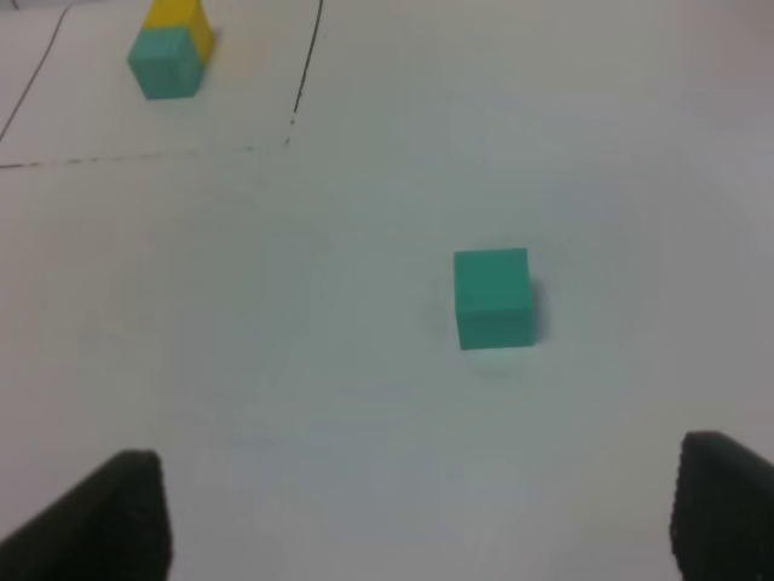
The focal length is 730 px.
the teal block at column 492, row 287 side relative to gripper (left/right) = right
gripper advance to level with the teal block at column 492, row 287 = 26 centimetres
